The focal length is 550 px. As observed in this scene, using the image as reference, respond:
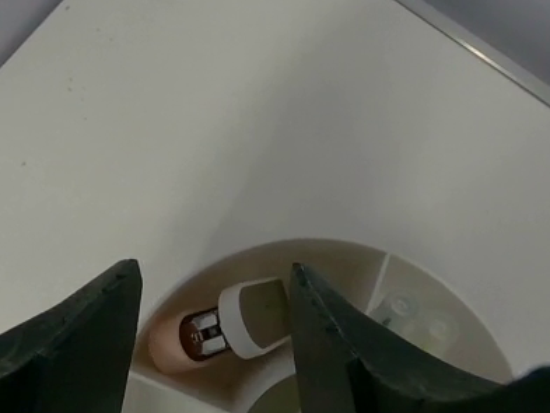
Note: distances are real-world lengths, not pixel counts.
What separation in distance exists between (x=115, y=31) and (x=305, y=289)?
24.5 centimetres

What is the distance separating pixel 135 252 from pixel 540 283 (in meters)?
0.216

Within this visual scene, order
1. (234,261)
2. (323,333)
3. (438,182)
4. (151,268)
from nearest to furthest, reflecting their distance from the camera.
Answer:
(323,333) → (234,261) → (151,268) → (438,182)

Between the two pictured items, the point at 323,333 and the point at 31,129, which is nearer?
the point at 323,333

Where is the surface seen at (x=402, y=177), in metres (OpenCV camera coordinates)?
(0.069, -0.016, 0.307)

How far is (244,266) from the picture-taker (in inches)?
7.95

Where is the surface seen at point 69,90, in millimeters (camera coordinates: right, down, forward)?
(-116, -66, 302)

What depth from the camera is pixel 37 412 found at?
0.073m

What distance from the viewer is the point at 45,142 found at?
0.966ft

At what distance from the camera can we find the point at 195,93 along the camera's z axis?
1.010ft

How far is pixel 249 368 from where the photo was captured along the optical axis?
0.204 m

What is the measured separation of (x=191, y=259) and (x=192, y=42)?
12.6cm

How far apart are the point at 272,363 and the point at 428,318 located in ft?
0.205

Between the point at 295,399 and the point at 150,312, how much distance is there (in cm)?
5.9

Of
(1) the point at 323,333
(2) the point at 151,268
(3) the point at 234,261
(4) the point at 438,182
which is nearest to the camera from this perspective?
(1) the point at 323,333

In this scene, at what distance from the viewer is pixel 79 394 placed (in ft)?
0.303

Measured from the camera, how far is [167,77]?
12.16 inches

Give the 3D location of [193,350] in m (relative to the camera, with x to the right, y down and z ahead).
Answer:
(-0.031, 0.055, 0.206)

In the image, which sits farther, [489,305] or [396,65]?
[396,65]

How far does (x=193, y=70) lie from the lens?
1.020 ft

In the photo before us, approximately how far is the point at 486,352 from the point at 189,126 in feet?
0.613

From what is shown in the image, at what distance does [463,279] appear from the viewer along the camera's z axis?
0.298 m

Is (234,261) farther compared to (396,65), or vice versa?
(396,65)
